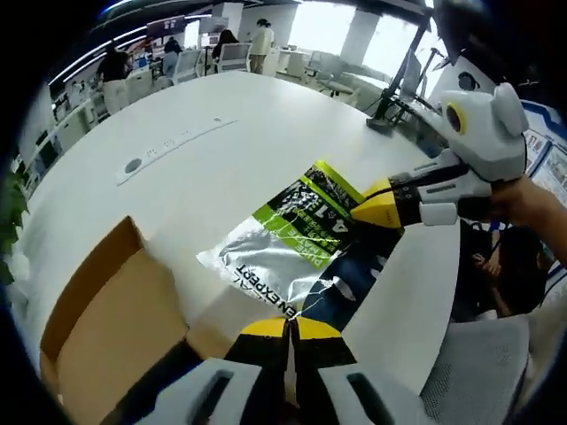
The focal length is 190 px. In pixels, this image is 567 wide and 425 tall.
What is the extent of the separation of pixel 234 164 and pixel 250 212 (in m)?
0.102

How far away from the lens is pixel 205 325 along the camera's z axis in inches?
6.06

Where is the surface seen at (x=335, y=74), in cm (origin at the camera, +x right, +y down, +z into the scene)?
(58.7, -213.6, 183.6)

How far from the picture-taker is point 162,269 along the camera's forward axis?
171 millimetres

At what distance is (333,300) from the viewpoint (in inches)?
5.19

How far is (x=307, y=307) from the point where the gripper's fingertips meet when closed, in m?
0.015

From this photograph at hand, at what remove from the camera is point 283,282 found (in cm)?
13.3

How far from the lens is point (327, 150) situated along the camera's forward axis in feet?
1.121

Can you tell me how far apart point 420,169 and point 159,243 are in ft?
0.970

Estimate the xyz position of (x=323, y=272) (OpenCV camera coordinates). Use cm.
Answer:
(2.4, 3.2, 14.1)

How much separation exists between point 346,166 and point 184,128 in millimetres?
356

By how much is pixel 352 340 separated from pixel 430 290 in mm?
157

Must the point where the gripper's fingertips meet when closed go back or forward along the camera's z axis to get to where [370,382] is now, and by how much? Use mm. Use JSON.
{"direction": "back", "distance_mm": 79}

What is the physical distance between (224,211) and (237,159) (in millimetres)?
107

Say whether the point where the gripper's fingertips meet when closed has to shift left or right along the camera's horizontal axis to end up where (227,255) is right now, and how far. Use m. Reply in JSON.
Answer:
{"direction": "left", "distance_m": 0.047}

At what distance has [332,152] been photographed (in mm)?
340

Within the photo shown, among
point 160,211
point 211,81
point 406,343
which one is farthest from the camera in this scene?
point 211,81

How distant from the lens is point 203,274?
0.180 metres

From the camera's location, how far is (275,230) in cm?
15.2

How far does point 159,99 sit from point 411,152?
886 mm

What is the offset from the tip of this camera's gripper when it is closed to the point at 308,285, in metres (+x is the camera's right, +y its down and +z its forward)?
(0.015, -0.010, 0.010)

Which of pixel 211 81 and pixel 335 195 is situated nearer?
pixel 335 195

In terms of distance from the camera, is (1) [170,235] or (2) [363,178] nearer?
(1) [170,235]

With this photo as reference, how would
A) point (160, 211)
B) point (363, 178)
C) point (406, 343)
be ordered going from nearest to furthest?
point (406, 343)
point (160, 211)
point (363, 178)

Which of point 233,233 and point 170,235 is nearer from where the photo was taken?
point 233,233

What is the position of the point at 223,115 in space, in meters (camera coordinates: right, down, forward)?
(-0.164, -0.277, 0.363)

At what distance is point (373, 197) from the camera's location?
0.496 feet
